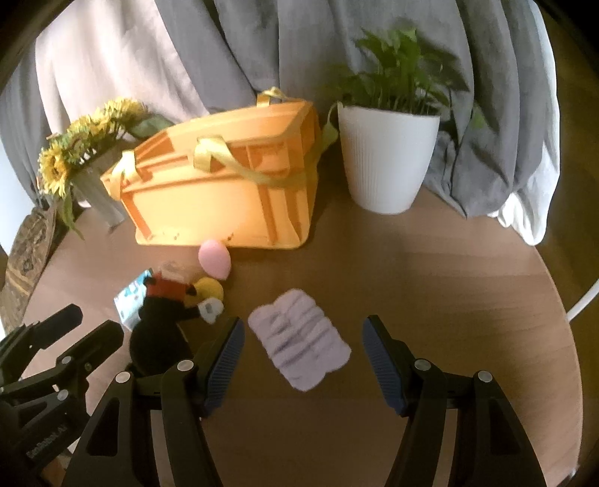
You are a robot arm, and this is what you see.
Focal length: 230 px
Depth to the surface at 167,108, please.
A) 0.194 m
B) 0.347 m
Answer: B) 0.347 m
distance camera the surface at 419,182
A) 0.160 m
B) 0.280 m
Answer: B) 0.280 m
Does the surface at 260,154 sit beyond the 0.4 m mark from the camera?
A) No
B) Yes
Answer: A) No
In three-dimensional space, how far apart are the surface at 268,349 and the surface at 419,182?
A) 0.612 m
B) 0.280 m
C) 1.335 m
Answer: B) 0.280 m
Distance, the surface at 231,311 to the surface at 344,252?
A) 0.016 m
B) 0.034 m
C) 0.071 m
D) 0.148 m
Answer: D) 0.148 m
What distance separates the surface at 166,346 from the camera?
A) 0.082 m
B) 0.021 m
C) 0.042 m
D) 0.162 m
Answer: D) 0.162 m
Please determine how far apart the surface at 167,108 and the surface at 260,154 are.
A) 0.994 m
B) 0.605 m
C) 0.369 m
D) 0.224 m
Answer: C) 0.369 m
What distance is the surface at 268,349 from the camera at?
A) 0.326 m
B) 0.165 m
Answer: B) 0.165 m
